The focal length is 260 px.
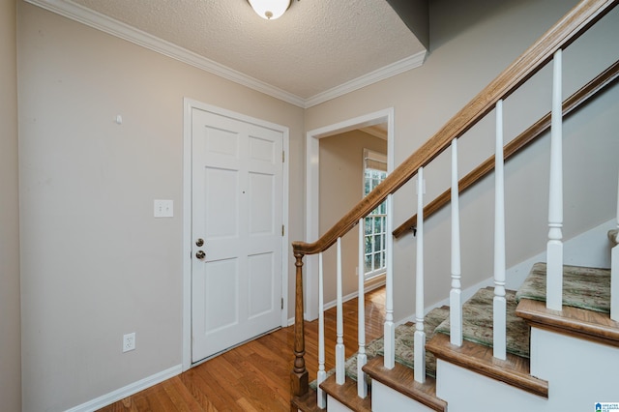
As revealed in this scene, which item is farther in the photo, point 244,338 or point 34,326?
point 244,338

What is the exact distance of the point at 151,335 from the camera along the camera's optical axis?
178cm

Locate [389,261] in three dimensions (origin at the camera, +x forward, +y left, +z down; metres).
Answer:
(1.08, -0.34, 0.23)

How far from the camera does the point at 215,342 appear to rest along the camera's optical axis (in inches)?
82.8

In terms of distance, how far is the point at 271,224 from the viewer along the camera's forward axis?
8.26ft

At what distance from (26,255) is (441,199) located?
248 cm

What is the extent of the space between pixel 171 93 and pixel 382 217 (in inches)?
129

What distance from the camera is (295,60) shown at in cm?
202

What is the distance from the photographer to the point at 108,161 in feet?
5.26

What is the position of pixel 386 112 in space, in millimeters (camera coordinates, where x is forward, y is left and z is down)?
(2162, -649, -788)

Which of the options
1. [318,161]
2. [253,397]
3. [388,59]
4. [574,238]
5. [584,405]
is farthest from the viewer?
[318,161]

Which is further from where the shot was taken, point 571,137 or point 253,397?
point 253,397

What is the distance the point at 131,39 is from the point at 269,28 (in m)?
0.91

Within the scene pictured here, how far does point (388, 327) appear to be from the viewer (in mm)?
1054

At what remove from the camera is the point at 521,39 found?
158 centimetres

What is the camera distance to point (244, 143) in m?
2.28

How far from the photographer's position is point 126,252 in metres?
1.67

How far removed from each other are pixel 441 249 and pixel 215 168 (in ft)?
6.08

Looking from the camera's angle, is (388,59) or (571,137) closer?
(571,137)

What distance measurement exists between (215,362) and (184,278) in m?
0.73

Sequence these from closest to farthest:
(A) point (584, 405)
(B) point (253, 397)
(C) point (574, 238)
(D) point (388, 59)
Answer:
(A) point (584, 405) → (C) point (574, 238) → (B) point (253, 397) → (D) point (388, 59)

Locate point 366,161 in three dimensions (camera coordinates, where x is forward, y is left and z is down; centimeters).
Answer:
(377, -83, -65)

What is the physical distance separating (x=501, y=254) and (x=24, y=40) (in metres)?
2.40
